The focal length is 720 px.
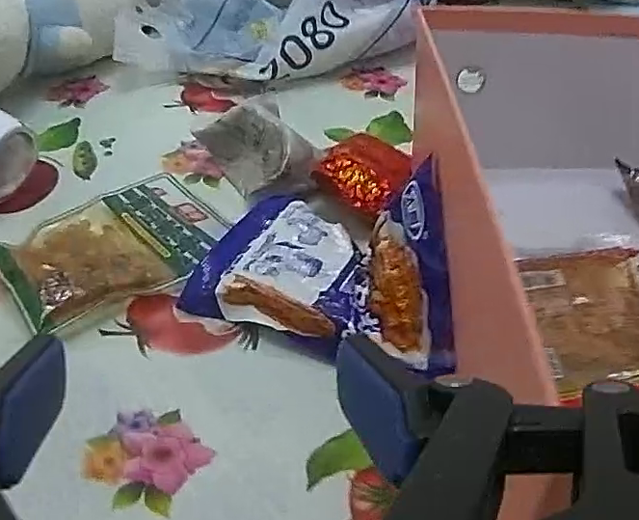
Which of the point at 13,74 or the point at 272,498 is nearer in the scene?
the point at 272,498

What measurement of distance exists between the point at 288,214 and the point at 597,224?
0.672 ft

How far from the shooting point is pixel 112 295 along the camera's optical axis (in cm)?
38.5

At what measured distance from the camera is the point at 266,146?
1.551 ft

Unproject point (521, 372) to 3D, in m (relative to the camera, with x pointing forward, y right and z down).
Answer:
(0.199, 0.058, 0.033)

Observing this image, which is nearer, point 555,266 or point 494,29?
point 555,266

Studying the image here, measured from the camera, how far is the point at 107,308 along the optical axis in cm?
38.4

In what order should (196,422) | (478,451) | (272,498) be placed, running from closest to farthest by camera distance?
(478,451)
(272,498)
(196,422)

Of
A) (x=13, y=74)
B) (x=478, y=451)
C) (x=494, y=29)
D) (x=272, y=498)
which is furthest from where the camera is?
(x=13, y=74)

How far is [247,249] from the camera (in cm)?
39.8

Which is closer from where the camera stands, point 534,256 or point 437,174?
point 437,174

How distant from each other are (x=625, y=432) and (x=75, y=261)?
35.6 cm

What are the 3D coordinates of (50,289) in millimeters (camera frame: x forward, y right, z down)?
(372, -146, 18)

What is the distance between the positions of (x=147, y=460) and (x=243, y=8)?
0.47 metres

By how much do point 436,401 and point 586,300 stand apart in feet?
0.91

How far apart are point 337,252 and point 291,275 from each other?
2.9 cm

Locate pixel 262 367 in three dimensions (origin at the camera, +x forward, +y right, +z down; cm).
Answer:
(35.5, -2.7, 5.3)

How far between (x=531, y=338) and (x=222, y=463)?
0.550ft

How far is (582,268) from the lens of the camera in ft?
1.22

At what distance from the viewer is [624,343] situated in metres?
0.32

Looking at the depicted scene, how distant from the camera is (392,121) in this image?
554 mm

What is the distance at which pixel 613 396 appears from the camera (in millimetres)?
92

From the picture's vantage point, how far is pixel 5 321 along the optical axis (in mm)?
371
